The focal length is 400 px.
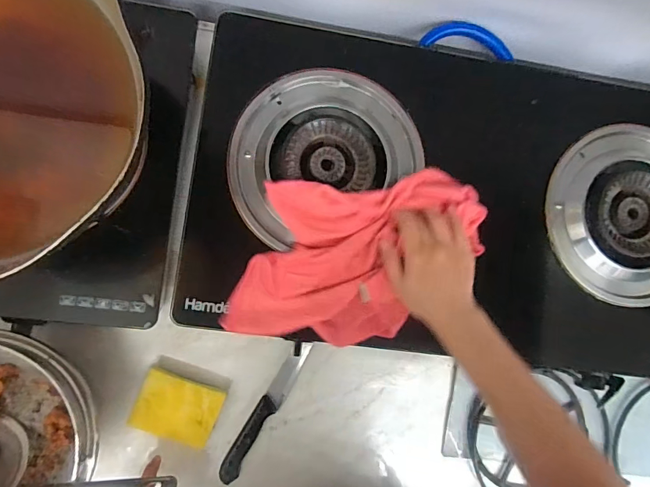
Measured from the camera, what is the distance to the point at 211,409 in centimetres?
50.3

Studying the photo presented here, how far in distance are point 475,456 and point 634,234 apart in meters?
0.360

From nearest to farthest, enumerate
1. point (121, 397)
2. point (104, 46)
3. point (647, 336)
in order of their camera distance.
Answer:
point (104, 46) → point (121, 397) → point (647, 336)

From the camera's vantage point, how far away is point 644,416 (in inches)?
22.60

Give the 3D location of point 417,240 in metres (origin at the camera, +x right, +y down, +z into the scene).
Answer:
(0.099, -0.003, 0.432)

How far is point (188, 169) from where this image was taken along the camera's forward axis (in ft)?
1.601

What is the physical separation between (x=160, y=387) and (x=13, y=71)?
384 mm

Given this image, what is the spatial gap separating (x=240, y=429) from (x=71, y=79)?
18.35 inches

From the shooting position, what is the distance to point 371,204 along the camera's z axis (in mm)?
462

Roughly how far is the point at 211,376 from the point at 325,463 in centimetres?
19.0

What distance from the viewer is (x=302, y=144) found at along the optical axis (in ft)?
1.552

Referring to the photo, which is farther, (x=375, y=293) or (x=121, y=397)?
(x=121, y=397)

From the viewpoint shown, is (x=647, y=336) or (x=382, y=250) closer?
(x=382, y=250)

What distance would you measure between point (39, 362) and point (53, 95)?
286mm

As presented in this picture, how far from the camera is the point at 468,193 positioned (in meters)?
0.470

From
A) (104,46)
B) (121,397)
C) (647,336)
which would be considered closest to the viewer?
(104,46)

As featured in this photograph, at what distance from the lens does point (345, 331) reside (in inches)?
18.08

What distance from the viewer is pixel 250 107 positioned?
18.78 inches

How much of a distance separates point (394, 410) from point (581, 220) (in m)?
0.349

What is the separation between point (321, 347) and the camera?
550mm

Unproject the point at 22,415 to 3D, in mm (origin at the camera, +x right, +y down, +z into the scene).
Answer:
(-352, 200, 468)

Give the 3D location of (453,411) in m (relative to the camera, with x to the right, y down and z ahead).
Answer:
(0.178, 0.232, 0.556)

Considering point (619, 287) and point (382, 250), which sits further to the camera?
point (619, 287)
